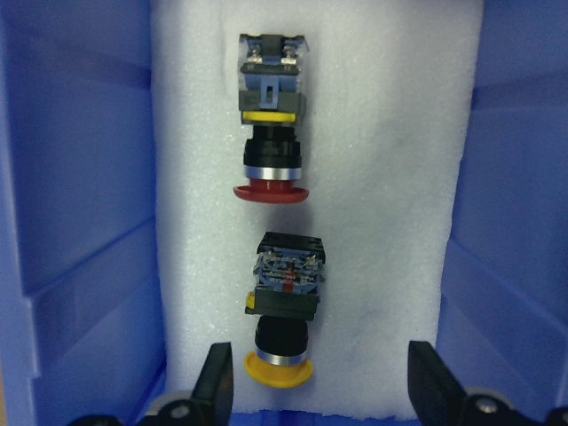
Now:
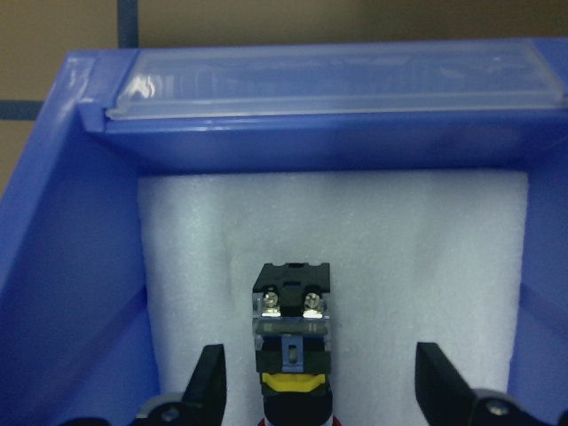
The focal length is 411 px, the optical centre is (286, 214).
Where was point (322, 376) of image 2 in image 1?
[293, 115]
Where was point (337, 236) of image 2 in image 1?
[319, 29]
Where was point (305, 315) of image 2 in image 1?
[282, 61]
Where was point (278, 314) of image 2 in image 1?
[260, 59]
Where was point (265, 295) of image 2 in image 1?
[250, 46]
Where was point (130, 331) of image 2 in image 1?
[134, 85]
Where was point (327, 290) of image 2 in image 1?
[304, 44]
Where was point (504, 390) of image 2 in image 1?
[452, 191]
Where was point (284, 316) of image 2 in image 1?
[265, 60]
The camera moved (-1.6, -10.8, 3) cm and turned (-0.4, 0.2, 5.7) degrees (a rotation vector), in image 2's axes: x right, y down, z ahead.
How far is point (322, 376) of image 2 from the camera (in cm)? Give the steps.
Match in image 1: (293, 115)
Lens distortion: small
Corrected for the turn = (293, 115) rotated by (0.4, -0.2, -5.7) degrees = (282, 112)
Disparity in y = 112 - 376 = -264 px
Pixels from centre = 112 - 214 = -102 px
Depth = (focal length * move down - pixels from centre * move ahead) / disparity = (411 * (-10.8) - (-102) * 3) / (-264) = (-4438.8 - (-306)) / (-264) = -4132.8 / (-264) = 15.7 cm
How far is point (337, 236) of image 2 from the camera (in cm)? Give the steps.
Match in image 1: (319, 29)
Lens distortion: small
Corrected for the turn = (319, 29) rotated by (0.4, -0.2, -5.7) degrees = (299, 23)
Disparity in y = 23 - 236 = -213 px
Pixels from centre = 23 - 214 = -191 px
Depth = (focal length * move down - pixels from centre * move ahead) / disparity = (411 * (-10.8) - (-191) * 3) / (-213) = (-4438.8 - (-573)) / (-213) = -3865.8 / (-213) = 18.1 cm
